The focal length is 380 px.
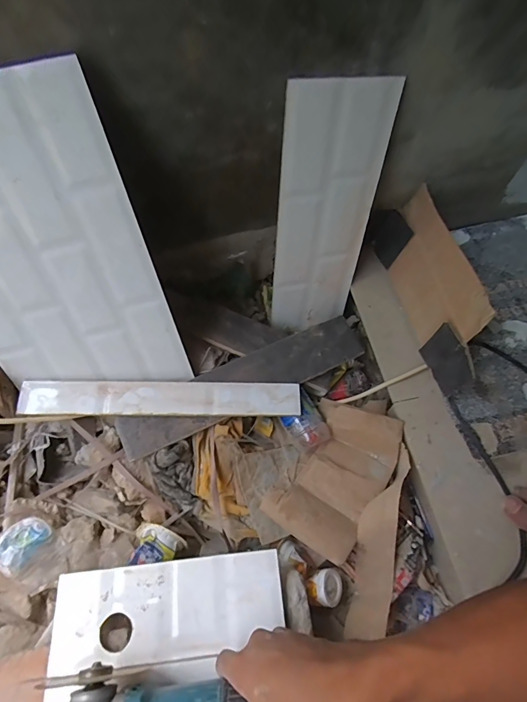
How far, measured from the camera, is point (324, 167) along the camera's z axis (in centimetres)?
46.7

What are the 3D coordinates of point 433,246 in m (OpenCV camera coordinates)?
(0.239, -0.147, 0.533)

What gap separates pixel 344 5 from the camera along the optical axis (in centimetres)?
34.4

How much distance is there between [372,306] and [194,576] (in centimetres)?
46.7

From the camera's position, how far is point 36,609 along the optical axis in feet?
1.620

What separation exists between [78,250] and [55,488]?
350 millimetres

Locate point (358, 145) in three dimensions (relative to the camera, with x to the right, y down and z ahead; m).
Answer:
(0.114, -0.246, 0.454)

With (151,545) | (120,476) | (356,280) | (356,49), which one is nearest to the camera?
(356,49)

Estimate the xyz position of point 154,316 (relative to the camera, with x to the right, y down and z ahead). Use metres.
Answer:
(-0.144, -0.046, 0.502)

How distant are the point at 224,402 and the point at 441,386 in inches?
12.37

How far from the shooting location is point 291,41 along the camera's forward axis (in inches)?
14.05

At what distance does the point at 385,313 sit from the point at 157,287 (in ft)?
1.210

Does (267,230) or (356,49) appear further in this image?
(267,230)

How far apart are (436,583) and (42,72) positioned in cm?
74.7

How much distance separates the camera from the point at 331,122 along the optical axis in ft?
1.400

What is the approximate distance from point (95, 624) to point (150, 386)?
285 millimetres

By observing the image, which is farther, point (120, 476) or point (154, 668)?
point (120, 476)

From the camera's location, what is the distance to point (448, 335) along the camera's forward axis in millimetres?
516

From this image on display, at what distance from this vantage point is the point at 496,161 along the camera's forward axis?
0.578 m

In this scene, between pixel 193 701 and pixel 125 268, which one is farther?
pixel 125 268

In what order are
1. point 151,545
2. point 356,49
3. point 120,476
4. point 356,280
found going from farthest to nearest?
point 356,280 > point 120,476 > point 151,545 > point 356,49

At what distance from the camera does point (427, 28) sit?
366 millimetres

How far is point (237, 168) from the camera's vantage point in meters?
0.487
